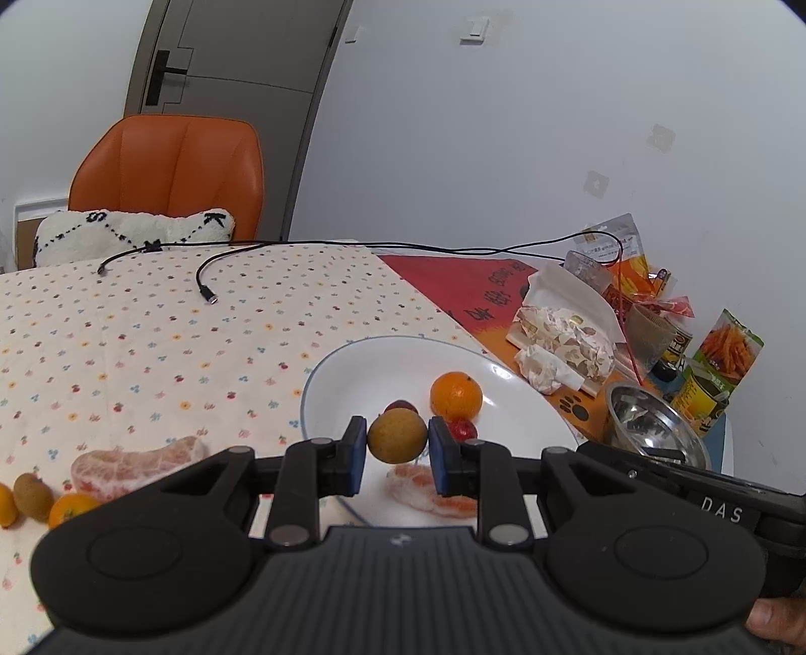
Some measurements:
How much distance separates the camera from the brown round fruit at (398,433) (centimetres)? Tell me briefly.
Answer: 14.4 cm, roughly.
How much distance separates the camera from the white plate at (367,374) (centimetres)? Tell me briefly.
Answer: 28.6 cm, roughly.
How much distance separates the camera from the steel bowl at (642,423) (centimetres)? Tell me briefly.
Answer: 34.6 cm, roughly.
How much distance separates the camera from the small orange at (457,396) (centimetres)? Tell me briefly.
Answer: 27.7 cm, roughly.
Find the true width of the small orange at (457,396). Answer in centimetres. Tell me briefly.
Answer: Close to 4.1 cm.
